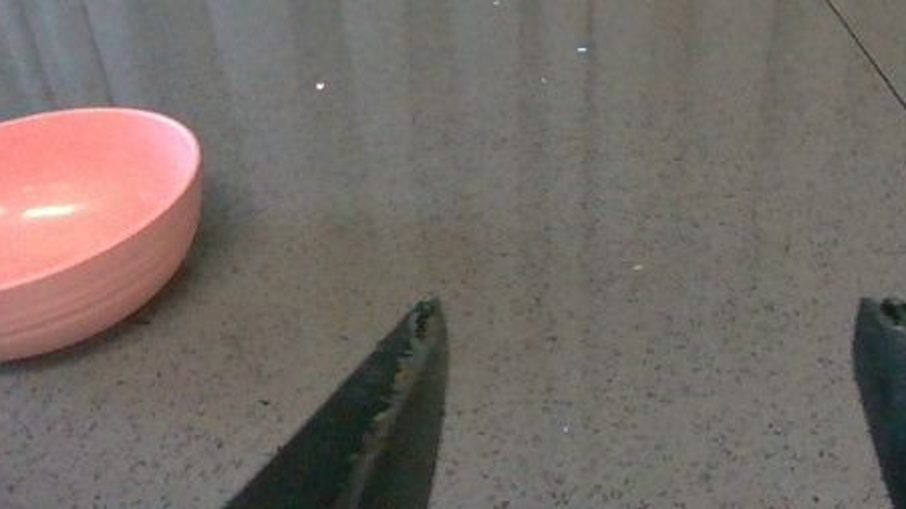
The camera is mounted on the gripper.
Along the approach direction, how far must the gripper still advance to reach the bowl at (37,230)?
20.4 centimetres
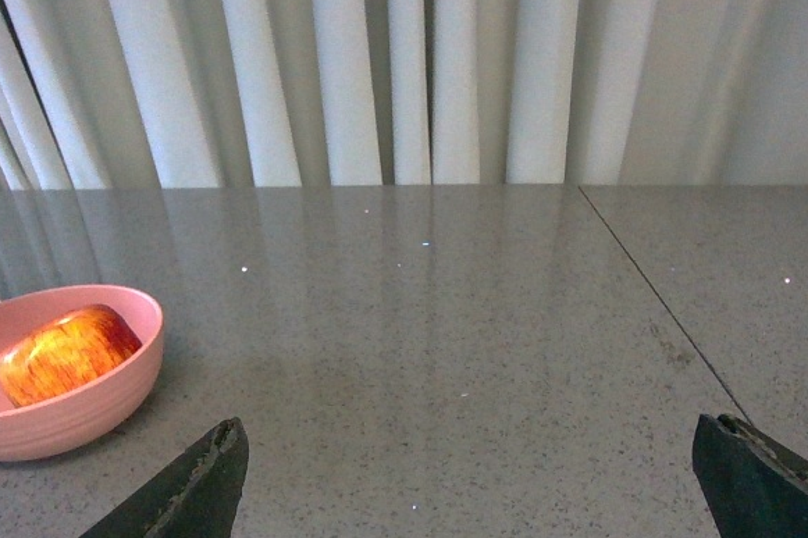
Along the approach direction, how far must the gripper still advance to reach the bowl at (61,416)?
12.2 centimetres
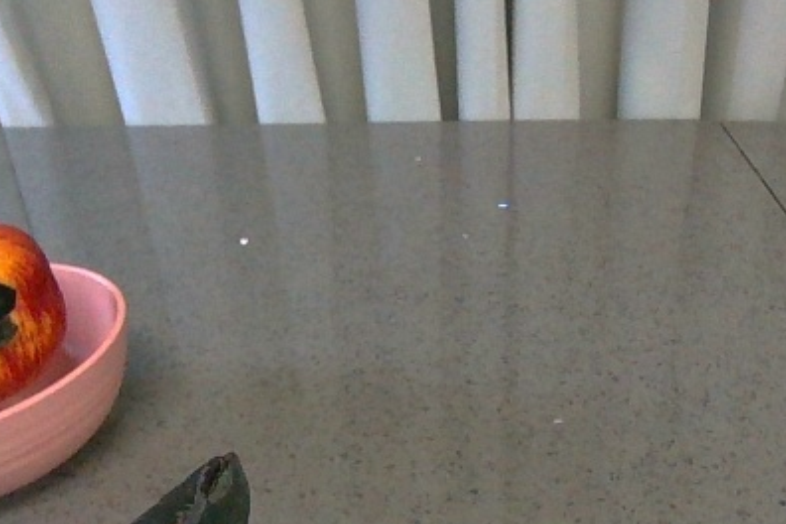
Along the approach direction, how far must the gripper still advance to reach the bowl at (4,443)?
12.7 centimetres
